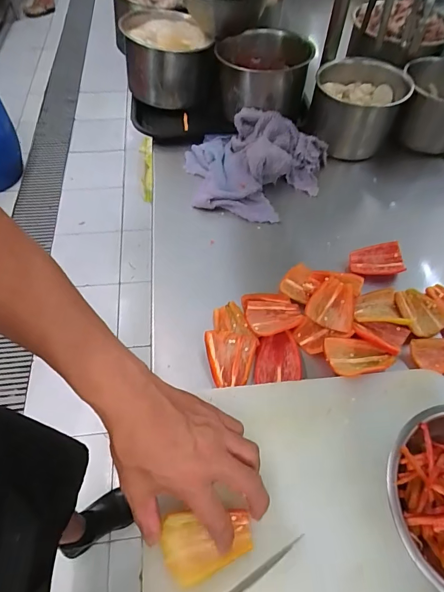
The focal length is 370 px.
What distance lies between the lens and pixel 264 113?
64.3 cm

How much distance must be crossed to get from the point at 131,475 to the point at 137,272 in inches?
52.89

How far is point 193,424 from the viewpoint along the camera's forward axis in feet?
1.032

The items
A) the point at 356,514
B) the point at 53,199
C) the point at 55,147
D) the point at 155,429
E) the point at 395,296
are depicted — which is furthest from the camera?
the point at 55,147

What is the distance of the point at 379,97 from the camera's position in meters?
0.642

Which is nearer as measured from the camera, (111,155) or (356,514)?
(356,514)

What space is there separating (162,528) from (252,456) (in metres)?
0.096

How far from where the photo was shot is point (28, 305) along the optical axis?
291 millimetres

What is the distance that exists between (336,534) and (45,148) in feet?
8.003

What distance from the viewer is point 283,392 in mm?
409

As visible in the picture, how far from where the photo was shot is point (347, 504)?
0.352 metres

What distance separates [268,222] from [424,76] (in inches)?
15.87

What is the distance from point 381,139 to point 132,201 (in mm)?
1354

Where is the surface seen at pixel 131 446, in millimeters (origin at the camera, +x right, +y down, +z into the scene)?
(-72, 120, 299)

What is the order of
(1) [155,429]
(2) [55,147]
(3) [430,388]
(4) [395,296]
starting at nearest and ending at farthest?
(1) [155,429] < (3) [430,388] < (4) [395,296] < (2) [55,147]

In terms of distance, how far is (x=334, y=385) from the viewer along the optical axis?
40.9cm

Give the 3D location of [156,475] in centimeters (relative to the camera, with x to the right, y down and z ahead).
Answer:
(-5.1, 14.0, 29.2)

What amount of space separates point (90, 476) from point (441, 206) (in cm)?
120.3

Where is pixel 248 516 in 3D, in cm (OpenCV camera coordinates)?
(2.4, 19.8, 33.6)

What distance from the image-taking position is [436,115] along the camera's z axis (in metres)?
0.624

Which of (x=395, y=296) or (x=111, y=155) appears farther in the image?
(x=111, y=155)

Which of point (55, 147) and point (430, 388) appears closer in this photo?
point (430, 388)

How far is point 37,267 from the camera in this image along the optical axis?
30.4 centimetres
